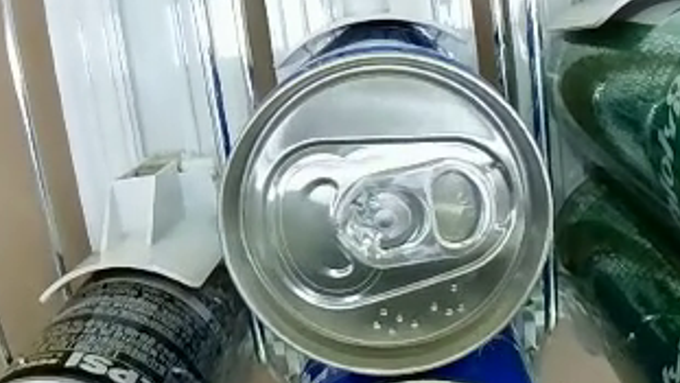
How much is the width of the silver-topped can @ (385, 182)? approximately 4.9 centimeters
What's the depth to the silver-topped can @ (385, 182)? approximately 11.7 centimeters
